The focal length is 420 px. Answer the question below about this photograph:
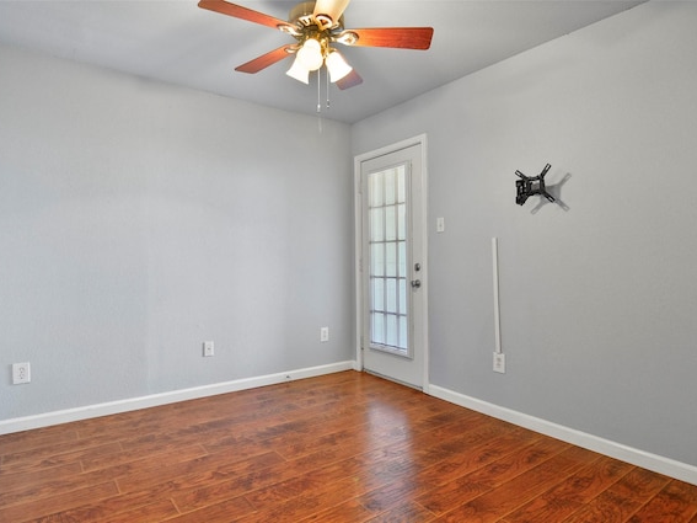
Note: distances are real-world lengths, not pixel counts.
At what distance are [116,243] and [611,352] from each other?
3.20m

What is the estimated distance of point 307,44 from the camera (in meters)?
2.07

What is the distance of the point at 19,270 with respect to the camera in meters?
2.58

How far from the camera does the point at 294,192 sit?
381 cm

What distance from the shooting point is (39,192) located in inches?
104

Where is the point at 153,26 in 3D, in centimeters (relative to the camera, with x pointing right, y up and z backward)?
(-111, 134, -236)

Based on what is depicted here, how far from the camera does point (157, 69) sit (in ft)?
9.55

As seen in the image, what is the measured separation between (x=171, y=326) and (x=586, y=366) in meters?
2.80

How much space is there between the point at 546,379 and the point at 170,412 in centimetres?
253

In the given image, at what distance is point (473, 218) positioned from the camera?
3063mm

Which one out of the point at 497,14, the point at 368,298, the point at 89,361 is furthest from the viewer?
the point at 368,298

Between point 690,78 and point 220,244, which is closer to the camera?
point 690,78

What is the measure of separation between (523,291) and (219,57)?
2.51m

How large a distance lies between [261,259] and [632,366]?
2.69m

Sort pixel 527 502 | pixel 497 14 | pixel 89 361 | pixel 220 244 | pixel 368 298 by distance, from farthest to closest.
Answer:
1. pixel 368 298
2. pixel 220 244
3. pixel 89 361
4. pixel 497 14
5. pixel 527 502

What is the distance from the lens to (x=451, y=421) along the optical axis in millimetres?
2818

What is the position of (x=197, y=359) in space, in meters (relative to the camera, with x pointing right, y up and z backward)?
(-1.19, -0.77, -3.26)

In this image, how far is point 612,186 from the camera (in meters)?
2.36

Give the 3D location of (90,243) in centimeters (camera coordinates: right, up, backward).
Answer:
(-177, 13, -282)

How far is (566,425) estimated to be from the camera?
2.54 metres

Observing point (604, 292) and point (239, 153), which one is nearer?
point (604, 292)

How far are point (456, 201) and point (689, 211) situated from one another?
4.55ft

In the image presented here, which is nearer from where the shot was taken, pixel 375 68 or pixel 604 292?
pixel 604 292
